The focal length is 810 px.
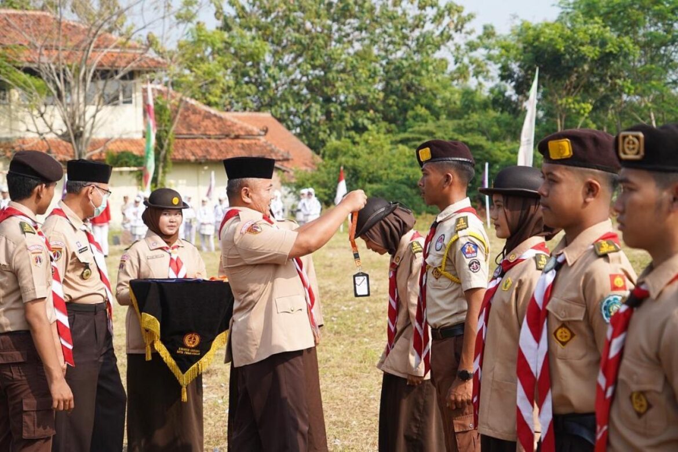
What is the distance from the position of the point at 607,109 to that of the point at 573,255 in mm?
32808

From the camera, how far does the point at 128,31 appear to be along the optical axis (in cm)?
3019

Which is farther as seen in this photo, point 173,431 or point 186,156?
point 186,156

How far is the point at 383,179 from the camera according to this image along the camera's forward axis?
3684cm

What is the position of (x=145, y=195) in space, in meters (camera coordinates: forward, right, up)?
(21.62, -5.15, 0.81)

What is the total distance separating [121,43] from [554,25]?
17.0 meters

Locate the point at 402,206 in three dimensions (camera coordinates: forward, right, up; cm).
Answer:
(552, 43, 14)

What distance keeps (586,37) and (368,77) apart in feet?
55.5

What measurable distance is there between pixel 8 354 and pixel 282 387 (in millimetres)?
1509

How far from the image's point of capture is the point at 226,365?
9.33 metres

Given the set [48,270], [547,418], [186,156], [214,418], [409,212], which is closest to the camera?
[547,418]

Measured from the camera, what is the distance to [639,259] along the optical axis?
16.5 m

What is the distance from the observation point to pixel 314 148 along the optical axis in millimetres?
48531

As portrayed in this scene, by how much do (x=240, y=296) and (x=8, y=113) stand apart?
3028 centimetres

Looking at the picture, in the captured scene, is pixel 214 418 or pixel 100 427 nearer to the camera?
pixel 100 427

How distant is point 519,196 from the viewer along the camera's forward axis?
384cm

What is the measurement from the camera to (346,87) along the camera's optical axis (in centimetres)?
4591

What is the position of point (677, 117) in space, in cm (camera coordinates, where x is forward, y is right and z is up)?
(3216, 1338, 429)

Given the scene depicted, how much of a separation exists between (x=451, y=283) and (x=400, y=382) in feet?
3.04

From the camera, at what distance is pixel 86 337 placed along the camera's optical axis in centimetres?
540

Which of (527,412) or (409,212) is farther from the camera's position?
(409,212)

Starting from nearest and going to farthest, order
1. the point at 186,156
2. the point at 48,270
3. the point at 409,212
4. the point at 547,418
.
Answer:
the point at 547,418 < the point at 48,270 < the point at 409,212 < the point at 186,156

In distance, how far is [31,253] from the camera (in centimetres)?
439
